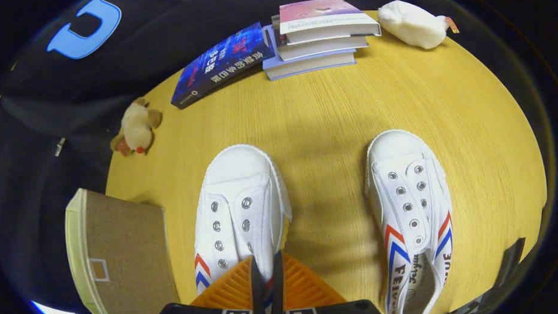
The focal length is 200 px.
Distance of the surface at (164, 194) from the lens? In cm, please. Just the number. 34.9
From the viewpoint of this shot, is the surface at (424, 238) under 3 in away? No.
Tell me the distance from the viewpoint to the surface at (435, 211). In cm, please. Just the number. 13.7
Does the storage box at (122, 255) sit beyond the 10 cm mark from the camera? Yes.
